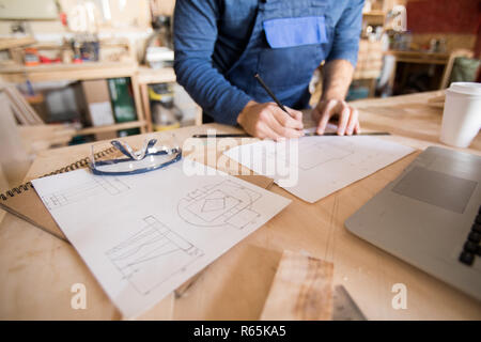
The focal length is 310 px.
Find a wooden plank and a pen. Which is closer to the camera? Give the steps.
Wooden plank: at (300, 290), depth: about 28.8 cm
Pen: at (270, 93), depth: about 64.0 cm
Depths: 28.8 < 64.0
Closer: wooden plank
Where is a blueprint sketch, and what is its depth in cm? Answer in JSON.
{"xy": [154, 227], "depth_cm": 36.6}
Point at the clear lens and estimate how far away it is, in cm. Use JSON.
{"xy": [136, 155], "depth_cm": 53.6}
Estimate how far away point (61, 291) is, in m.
0.303
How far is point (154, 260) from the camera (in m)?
0.323
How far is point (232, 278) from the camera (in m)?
0.315
